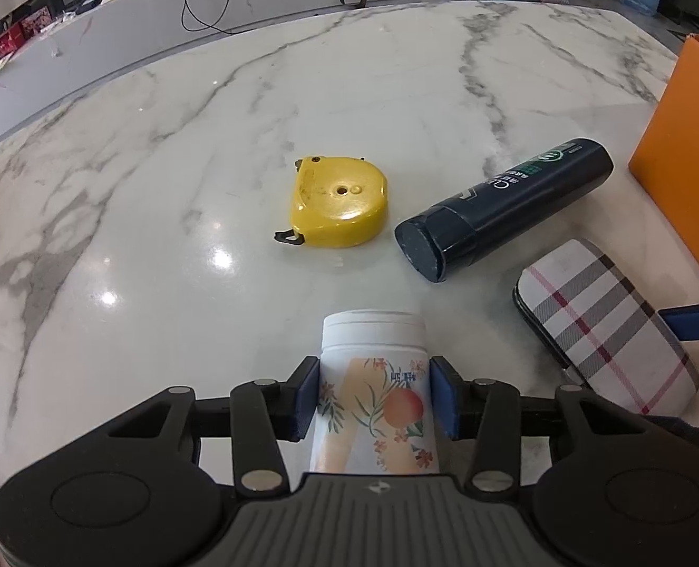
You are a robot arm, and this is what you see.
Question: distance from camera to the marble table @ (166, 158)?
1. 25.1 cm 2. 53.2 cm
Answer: 1

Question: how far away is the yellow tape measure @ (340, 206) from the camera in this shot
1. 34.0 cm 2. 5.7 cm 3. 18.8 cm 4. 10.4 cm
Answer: 3

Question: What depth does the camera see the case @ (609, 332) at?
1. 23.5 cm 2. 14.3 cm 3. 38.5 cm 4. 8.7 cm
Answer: 2

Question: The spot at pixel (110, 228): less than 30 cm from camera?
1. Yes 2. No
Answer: 1

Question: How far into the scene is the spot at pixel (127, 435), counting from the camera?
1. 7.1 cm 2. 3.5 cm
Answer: 1

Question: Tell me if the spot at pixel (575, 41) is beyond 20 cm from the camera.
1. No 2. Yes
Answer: 2

